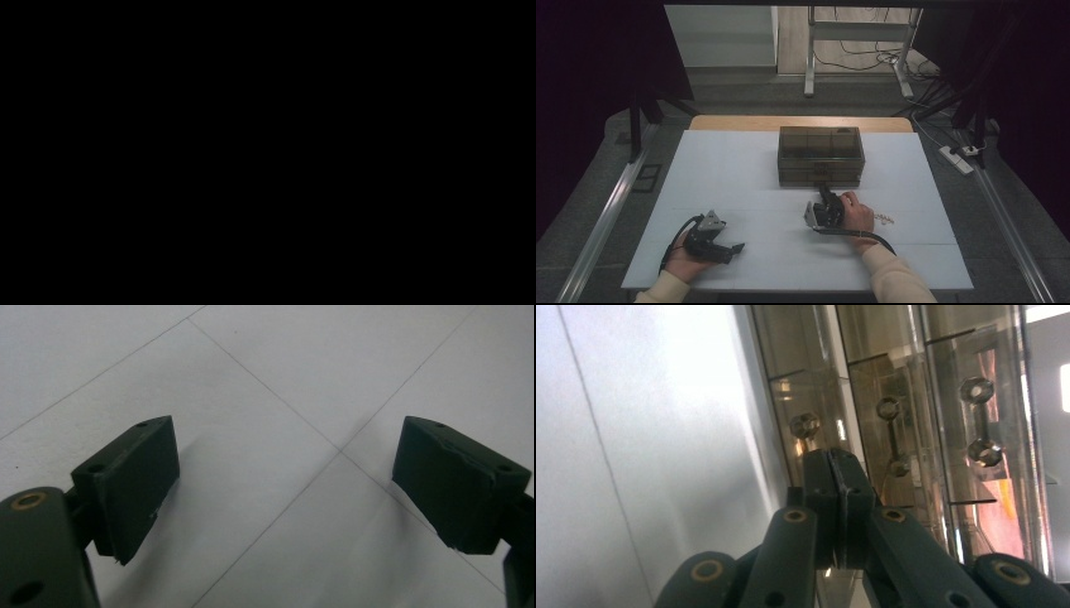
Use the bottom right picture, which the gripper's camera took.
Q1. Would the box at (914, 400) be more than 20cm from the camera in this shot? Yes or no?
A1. No

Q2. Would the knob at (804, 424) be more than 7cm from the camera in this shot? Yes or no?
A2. Yes

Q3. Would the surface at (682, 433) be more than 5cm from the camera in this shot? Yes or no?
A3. Yes

